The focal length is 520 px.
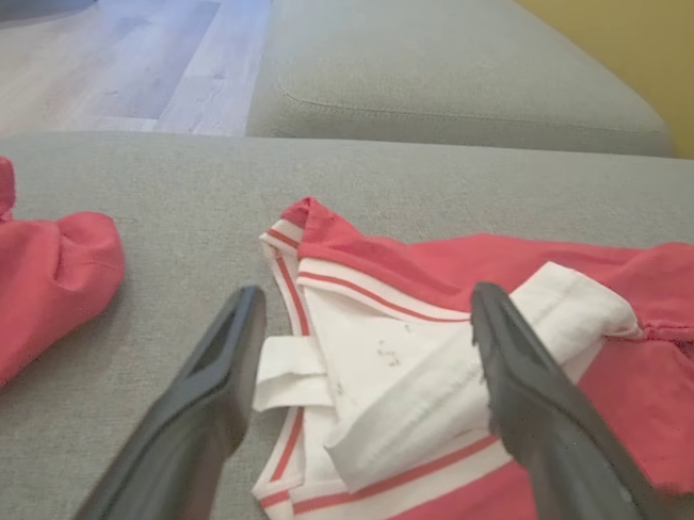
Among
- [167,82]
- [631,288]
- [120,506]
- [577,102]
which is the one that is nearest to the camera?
[120,506]

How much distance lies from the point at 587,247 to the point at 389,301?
134 mm

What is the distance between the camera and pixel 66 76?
1.447 meters

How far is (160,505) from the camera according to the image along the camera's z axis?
0.213ft

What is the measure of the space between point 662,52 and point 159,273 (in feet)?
2.641

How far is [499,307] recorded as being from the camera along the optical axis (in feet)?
0.309

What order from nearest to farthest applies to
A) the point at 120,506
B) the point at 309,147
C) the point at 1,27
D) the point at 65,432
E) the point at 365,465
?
the point at 120,506
the point at 365,465
the point at 65,432
the point at 309,147
the point at 1,27

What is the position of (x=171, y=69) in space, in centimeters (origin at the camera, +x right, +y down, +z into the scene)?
(-52.0, -56.5, 155.2)

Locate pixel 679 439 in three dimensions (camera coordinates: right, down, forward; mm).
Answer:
(129, 70, 196)

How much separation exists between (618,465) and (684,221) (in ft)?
1.229

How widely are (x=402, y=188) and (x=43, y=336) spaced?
0.803ft

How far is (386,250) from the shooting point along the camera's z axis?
269 mm

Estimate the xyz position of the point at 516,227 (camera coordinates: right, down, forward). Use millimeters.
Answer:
(112, -21, 340)

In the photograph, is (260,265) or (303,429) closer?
(303,429)

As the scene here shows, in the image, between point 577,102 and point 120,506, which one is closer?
point 120,506

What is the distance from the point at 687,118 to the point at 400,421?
736 mm

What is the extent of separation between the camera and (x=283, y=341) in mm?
229

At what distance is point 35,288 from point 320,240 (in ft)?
0.414

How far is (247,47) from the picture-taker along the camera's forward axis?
1.790 m

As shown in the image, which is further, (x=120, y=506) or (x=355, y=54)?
(x=355, y=54)

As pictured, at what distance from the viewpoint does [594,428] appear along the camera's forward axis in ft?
0.226

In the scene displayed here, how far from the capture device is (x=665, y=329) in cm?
24.1

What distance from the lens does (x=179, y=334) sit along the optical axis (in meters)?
0.248
